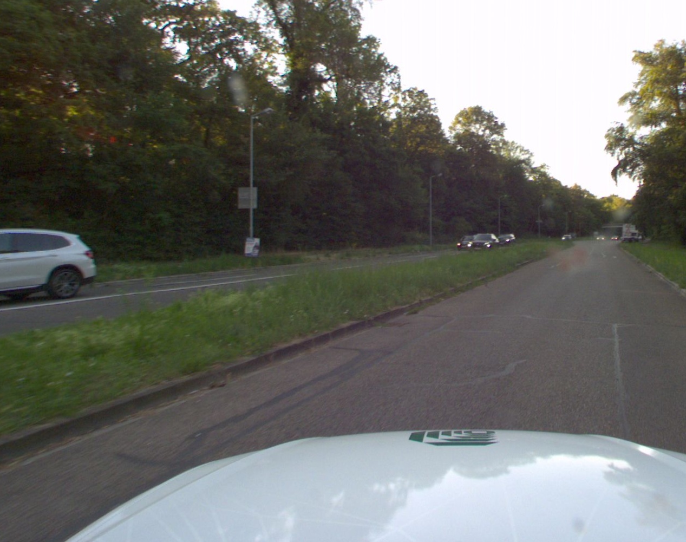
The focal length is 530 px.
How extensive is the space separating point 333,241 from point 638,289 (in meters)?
29.6

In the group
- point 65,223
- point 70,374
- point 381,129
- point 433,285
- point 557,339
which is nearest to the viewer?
point 70,374

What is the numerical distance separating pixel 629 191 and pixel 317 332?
5272 cm

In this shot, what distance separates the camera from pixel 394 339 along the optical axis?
8066 mm

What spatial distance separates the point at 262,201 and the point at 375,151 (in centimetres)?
1743

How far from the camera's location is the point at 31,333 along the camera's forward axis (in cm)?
728

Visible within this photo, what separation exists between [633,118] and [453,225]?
92.6ft

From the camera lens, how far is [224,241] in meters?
30.9

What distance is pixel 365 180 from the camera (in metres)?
47.6

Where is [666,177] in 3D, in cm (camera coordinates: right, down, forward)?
(3119, -879, 4539)

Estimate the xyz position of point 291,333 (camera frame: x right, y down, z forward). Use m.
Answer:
(-0.64, 0.84, 7.69)

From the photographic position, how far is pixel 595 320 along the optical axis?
9.07m

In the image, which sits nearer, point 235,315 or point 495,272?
point 235,315

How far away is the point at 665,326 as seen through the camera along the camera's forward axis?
827 cm

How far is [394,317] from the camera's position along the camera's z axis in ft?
34.2

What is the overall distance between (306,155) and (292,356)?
2431 cm

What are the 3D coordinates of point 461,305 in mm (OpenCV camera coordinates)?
(2692, 770, 11536)

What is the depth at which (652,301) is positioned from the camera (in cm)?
1127

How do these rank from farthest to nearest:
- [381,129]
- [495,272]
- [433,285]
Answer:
[381,129], [495,272], [433,285]

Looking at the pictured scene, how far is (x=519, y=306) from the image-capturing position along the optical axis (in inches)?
437

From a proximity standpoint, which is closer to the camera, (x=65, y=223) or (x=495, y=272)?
(x=495, y=272)

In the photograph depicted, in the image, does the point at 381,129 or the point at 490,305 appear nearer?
the point at 490,305

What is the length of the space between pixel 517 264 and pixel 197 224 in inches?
659
